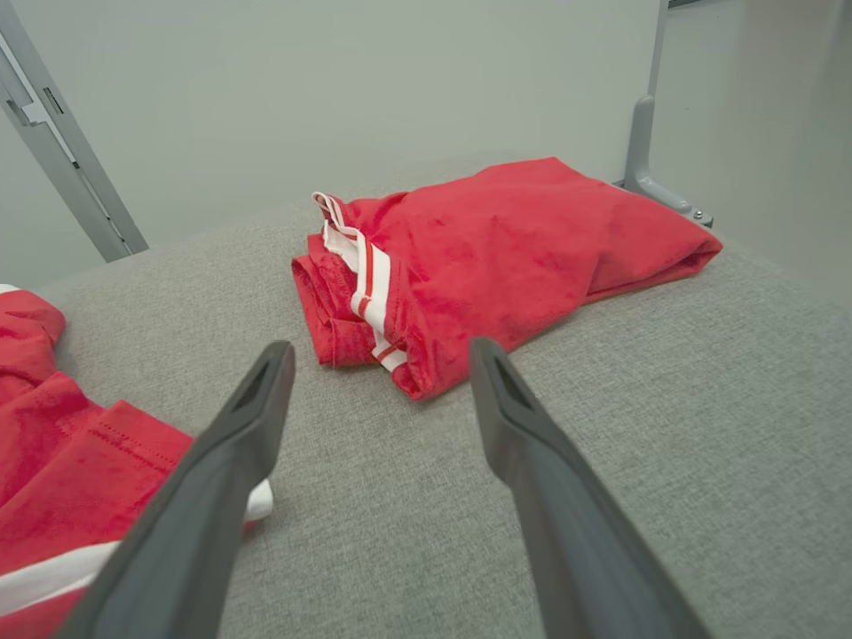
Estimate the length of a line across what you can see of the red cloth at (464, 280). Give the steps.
Physical size ~ 23.3 cm
Edges: (303, 306), (719, 241)
Size in pixels = sqrt((719 - 303)**2 + (306 - 241)**2) = 421 px
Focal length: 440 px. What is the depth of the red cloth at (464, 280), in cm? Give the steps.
Depth = focal length * physical size / size in pixels = 440 * 23.3 / 421 = 24.4 cm
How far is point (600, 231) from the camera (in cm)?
23.3
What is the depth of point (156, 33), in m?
0.58
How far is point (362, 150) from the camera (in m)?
0.74
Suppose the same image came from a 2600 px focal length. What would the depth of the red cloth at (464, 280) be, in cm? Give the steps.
Depth = focal length * physical size / size in pixels = 2600 * 23.3 / 421 = 143.9 cm
